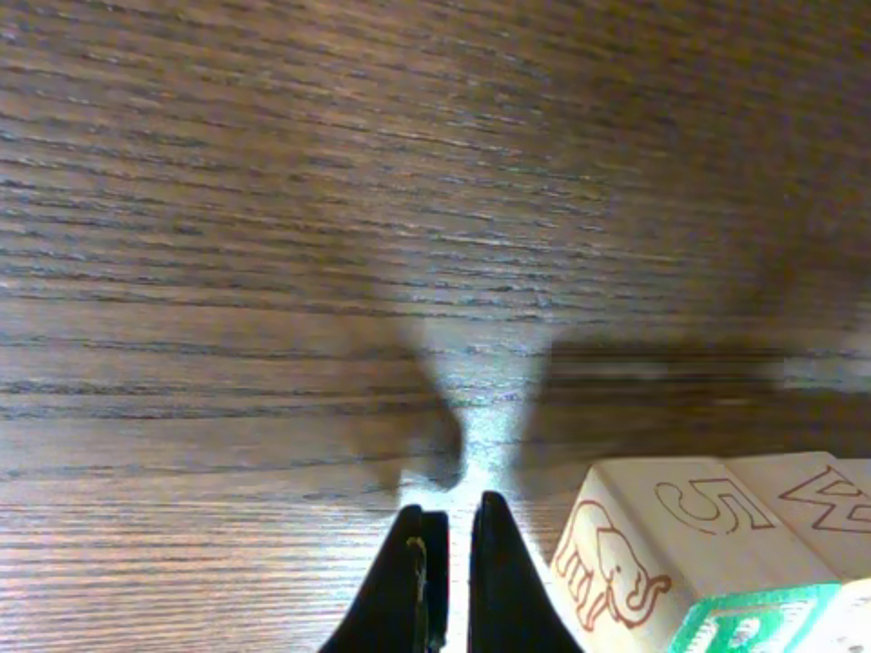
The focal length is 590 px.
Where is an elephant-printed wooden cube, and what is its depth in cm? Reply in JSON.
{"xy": [683, 570], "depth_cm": 8.9}
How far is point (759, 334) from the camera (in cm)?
10.6
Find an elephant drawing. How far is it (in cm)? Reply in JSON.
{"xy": [614, 588], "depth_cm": 9.8}
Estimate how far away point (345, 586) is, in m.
0.107
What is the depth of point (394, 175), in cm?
7.5
